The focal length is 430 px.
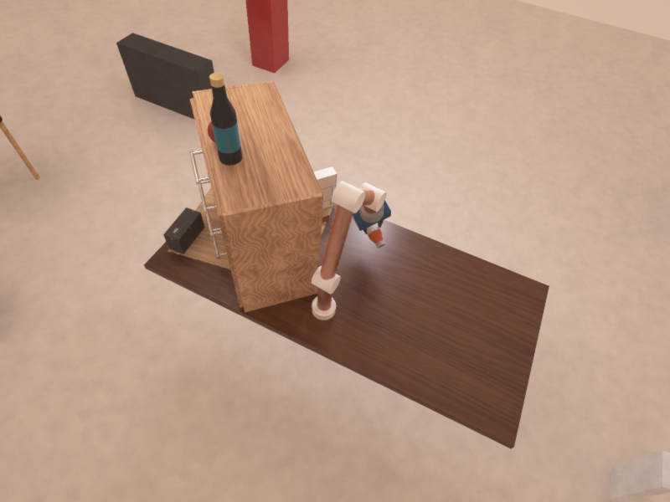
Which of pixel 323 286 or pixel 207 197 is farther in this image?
pixel 207 197

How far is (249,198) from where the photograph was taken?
1044 mm

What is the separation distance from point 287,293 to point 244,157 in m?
0.46

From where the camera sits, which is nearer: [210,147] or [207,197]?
[210,147]

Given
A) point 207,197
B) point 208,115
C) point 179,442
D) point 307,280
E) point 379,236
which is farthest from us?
point 179,442

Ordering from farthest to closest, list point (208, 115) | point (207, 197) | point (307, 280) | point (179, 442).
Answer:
point (179, 442) → point (207, 197) → point (307, 280) → point (208, 115)

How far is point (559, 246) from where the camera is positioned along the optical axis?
265.2 centimetres

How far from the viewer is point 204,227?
5.178 feet

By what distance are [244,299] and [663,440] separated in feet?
6.74

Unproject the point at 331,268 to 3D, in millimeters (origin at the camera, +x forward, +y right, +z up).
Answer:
(1202, -11, -48)

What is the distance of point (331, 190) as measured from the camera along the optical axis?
1605 mm

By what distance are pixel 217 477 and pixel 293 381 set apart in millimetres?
504

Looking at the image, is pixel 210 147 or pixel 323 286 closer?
pixel 210 147

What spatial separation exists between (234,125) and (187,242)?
0.61 m

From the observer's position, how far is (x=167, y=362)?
2.07m

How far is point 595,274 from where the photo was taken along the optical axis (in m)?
2.54

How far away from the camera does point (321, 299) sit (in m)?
1.32

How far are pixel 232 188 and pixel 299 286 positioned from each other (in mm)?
431

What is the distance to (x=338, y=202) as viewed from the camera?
1067mm

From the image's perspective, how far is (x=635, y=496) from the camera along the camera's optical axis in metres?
1.71

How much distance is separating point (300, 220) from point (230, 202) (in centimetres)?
18.2

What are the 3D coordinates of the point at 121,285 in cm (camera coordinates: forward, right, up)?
(230.5, -114.0, -18.6)

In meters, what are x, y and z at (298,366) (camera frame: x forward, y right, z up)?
(2.098, -0.177, -0.565)
